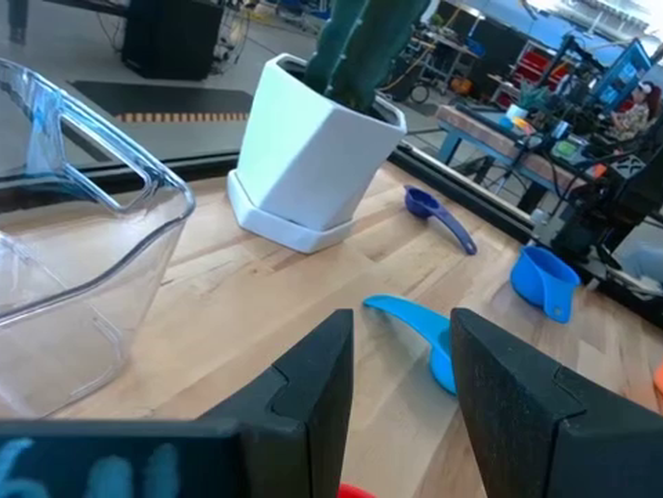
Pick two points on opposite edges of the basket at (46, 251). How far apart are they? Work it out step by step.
Physical size ≈ 16.8 cm
Edges: (58, 89), (58, 408)
Size in the image = 408 − 89 = 319 px
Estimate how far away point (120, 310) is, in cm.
21.3
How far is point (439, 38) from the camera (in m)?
4.554
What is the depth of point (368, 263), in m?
0.455
